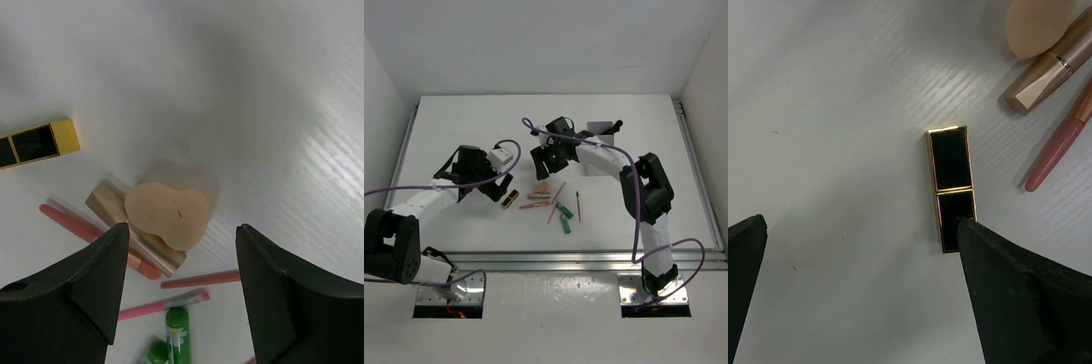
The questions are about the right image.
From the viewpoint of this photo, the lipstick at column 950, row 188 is 7.8 inches away.
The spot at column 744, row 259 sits 4.7 inches from the camera.
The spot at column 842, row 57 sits 8.3 inches from the camera.
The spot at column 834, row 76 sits 8.3 inches from the camera.
